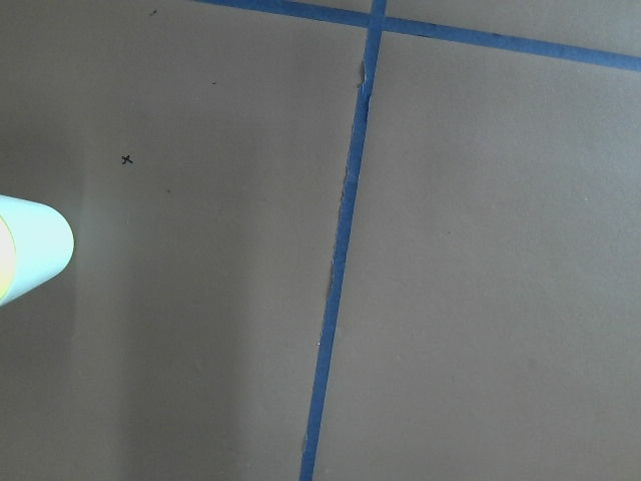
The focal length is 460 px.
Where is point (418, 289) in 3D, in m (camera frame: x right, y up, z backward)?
(0.073, -0.038, -0.353)

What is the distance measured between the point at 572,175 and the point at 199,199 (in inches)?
11.00

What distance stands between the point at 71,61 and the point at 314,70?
0.17 meters

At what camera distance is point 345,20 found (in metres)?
0.34

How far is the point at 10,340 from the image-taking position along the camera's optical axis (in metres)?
0.35

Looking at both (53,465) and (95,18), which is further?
(53,465)

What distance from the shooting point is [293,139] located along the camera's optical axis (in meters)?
0.34

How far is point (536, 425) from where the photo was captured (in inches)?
14.34

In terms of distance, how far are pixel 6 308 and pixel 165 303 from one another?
0.12 m

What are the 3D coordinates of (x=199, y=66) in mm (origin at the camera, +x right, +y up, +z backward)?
(-88, 125, -335)

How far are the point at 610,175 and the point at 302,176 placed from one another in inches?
9.13

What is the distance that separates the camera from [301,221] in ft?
1.14

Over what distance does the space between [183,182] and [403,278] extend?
0.586ft

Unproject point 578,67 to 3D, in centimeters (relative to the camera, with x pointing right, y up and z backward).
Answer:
(19.0, 12.7, -34.1)

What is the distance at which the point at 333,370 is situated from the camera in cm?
35.7

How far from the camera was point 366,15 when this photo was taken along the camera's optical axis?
33.5cm

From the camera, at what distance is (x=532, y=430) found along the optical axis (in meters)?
0.36

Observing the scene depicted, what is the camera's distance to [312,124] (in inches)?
13.39

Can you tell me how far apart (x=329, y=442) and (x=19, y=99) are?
1.129 ft
